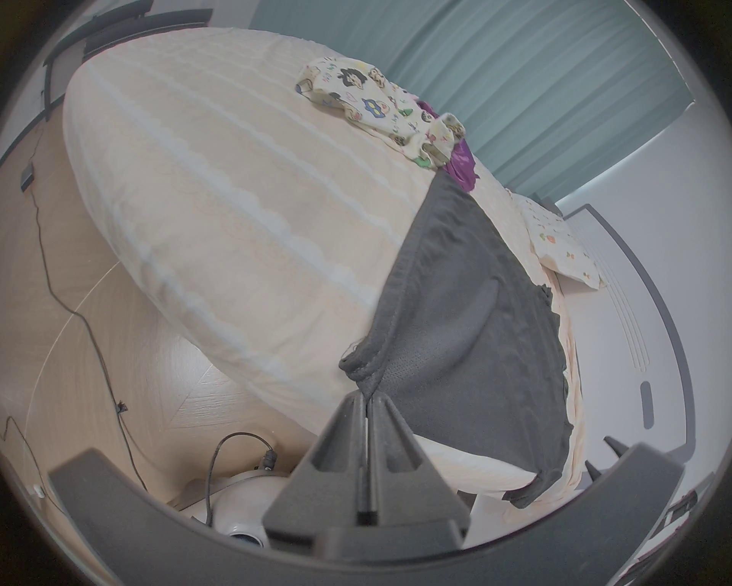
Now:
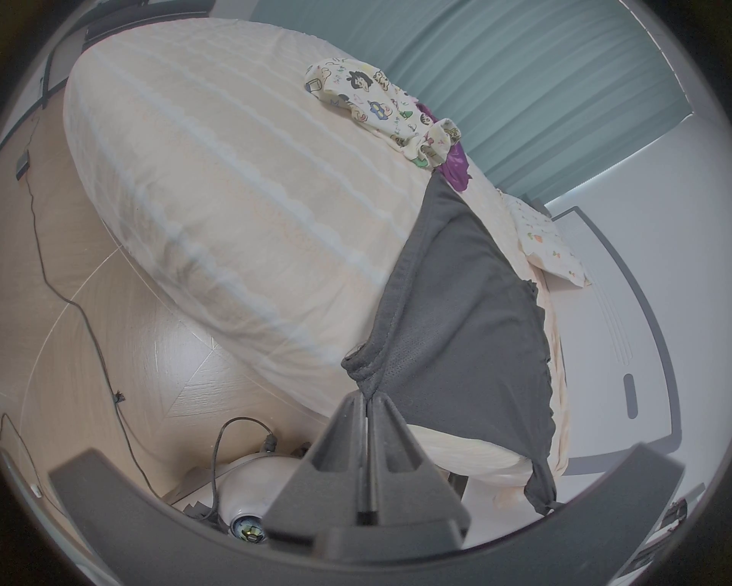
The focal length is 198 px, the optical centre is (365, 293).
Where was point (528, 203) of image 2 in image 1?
[538, 202]
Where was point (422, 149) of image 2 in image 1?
[424, 147]
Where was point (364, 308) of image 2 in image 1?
[350, 335]
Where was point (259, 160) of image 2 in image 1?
[234, 169]
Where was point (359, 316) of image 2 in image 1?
[343, 345]
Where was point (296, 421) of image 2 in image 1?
[299, 434]
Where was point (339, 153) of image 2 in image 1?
[328, 155]
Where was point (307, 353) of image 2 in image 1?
[284, 387]
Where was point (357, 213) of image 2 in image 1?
[345, 221]
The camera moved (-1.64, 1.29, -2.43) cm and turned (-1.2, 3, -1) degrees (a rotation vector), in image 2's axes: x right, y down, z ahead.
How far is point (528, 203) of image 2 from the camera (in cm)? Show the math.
In image 1: (538, 202)
Lens distortion: too large to triangulate
Estimated depth ≈ 125.1 cm
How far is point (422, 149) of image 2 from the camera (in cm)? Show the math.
In image 1: (424, 147)
Lens distortion: too large to triangulate
Estimated depth ≈ 32.9 cm
